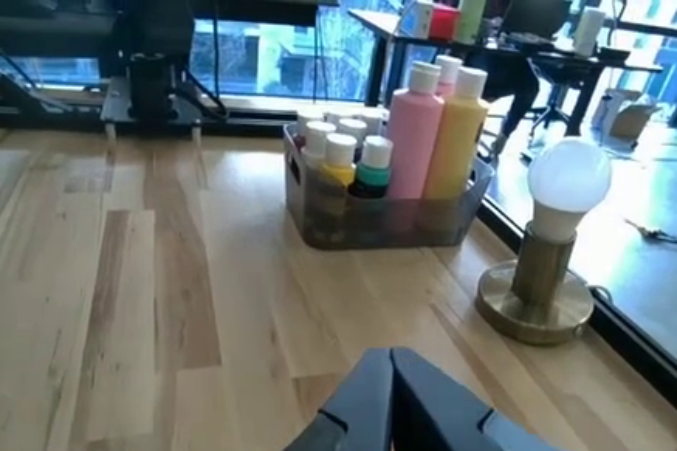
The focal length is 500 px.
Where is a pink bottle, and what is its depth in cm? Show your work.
Location: (417, 106)
Endpoints: (396, 197), (427, 64)
Apparent size = sqrt((427 - 396)**2 + (197 - 64)**2) = 137 px
Actual size ~ 12.4 cm
Depth = focal length * actual size / apparent size = 500 * 12.4 / 137 = 45.3 cm
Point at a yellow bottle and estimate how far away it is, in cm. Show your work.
Location: (465, 113)
Endpoints: (444, 197), (475, 69)
Apparent size = sqrt((475 - 444)**2 + (197 - 69)**2) = 132 px
Actual size ~ 12.3 cm
Depth = focal length * actual size / apparent size = 500 * 12.3 / 132 = 46.6 cm
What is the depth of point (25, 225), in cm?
44.6
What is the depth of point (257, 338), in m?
0.37
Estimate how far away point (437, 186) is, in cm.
50.7
